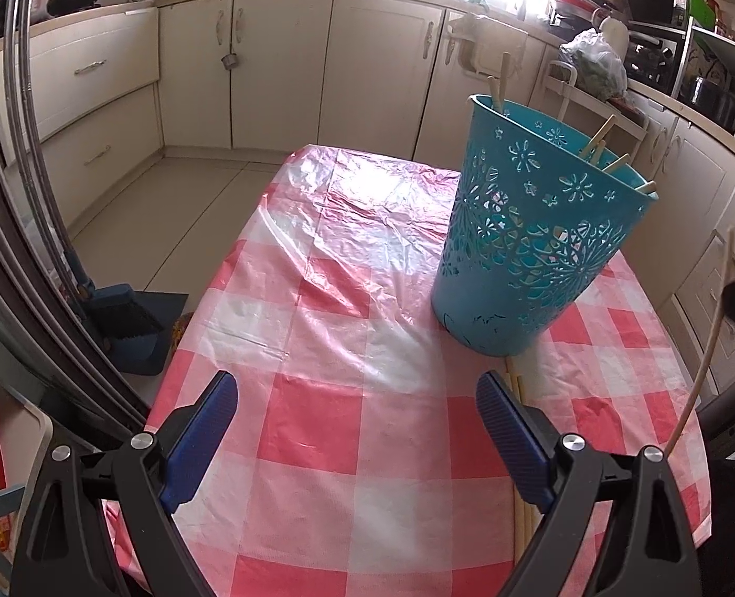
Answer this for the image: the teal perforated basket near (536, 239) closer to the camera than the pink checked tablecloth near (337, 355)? yes
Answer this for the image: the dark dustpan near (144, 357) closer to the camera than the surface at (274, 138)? yes
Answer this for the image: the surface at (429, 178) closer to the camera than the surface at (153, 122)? yes
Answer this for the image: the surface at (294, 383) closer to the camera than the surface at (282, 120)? yes
